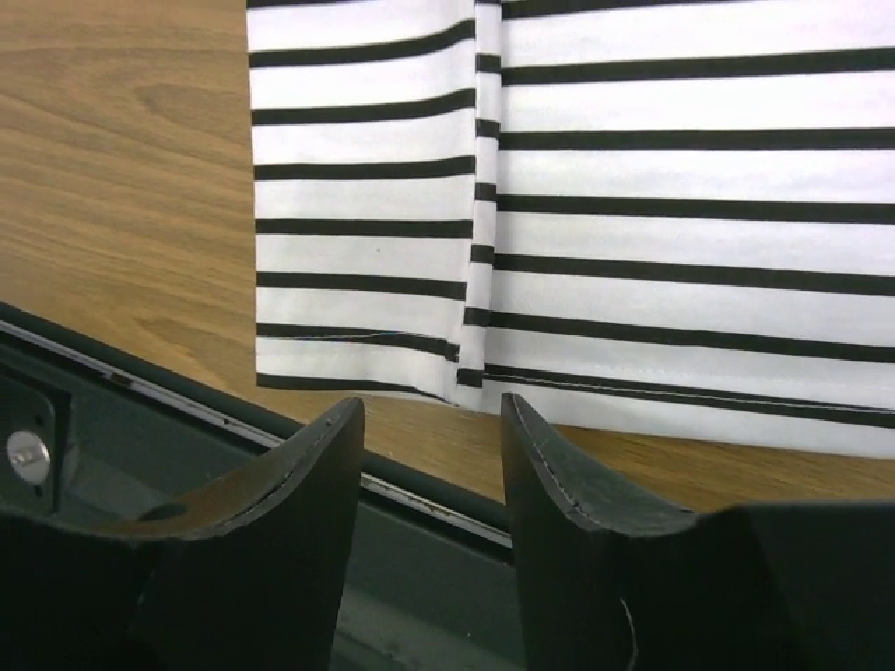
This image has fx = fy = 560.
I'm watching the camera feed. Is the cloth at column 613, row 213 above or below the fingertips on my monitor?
The cloth at column 613, row 213 appears above the fingertips in the shot.
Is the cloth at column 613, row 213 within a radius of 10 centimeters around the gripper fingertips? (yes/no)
yes
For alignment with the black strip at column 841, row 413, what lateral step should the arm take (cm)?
11.5 centimeters right, more or less.
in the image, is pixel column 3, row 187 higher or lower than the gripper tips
In the image, pixel column 3, row 187 appears higher than the gripper tips.
